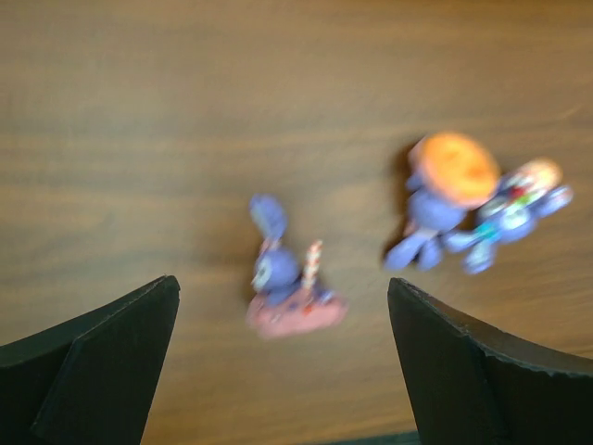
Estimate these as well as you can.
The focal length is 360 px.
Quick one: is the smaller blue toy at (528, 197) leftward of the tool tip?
No
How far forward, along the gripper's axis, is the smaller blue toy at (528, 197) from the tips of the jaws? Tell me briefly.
Still 0.099 metres.
